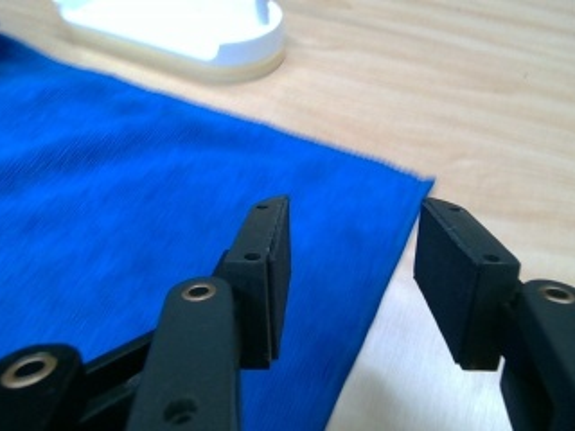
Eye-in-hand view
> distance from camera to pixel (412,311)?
approximately 5.7 in
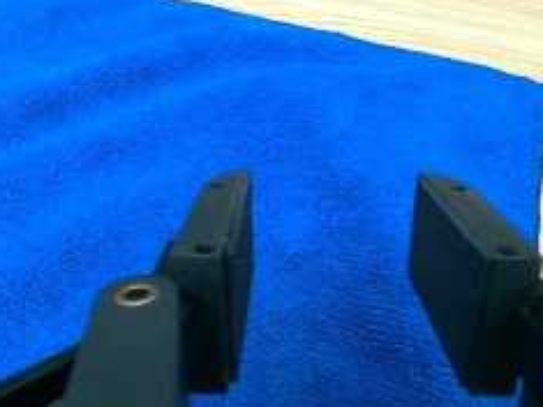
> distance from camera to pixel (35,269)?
approximately 6.1 in
